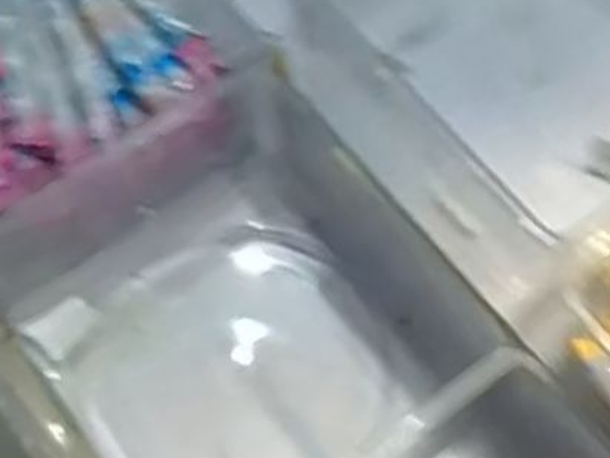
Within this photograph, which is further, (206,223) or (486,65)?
(206,223)

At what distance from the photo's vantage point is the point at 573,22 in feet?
2.53

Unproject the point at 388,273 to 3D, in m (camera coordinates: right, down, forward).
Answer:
(0.069, 0.037, 0.833)

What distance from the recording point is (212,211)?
0.88 m

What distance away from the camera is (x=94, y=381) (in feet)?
2.69

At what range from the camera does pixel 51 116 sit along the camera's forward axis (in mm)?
788

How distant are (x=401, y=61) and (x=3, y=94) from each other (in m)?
0.31

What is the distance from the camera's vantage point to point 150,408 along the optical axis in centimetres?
81.7

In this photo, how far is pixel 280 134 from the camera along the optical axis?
0.86 m

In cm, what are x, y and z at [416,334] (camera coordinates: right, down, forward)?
(9.0, 8.5, 81.4)

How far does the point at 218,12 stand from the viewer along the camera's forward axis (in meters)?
1.00

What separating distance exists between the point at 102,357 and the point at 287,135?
23.9 cm

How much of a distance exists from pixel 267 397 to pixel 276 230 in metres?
0.14

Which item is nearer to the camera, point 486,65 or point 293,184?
point 486,65

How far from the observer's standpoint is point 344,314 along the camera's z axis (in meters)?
0.83

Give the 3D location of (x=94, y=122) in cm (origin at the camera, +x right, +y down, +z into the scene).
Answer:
(-16.9, -8.5, 82.2)

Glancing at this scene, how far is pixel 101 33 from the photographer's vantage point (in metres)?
0.84

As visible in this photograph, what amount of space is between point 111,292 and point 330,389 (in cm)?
20.6

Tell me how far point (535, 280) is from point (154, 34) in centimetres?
38.4

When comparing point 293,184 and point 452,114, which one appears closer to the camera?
point 452,114

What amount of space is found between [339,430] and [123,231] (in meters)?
0.25
